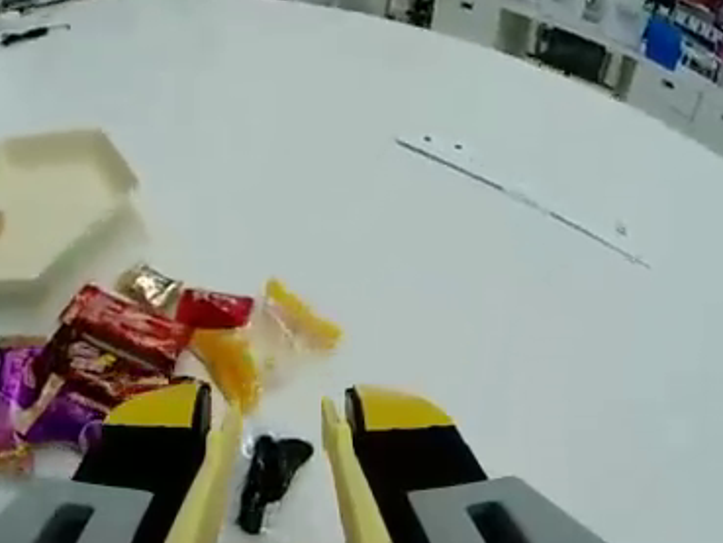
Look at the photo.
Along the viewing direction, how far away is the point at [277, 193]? 334 mm
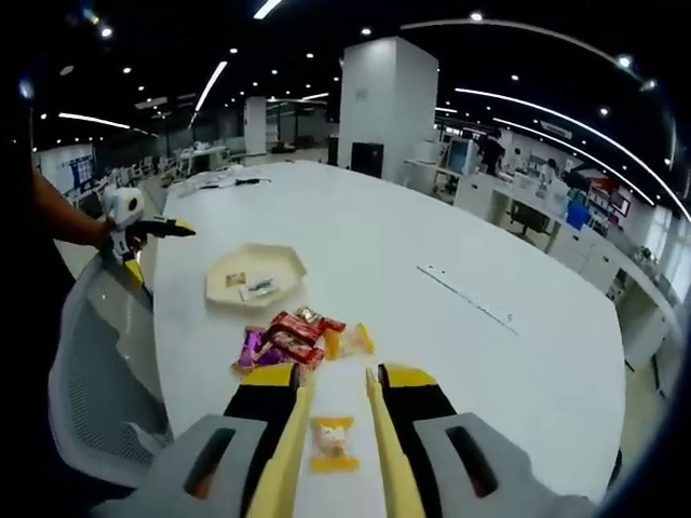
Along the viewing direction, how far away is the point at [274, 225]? 690 mm
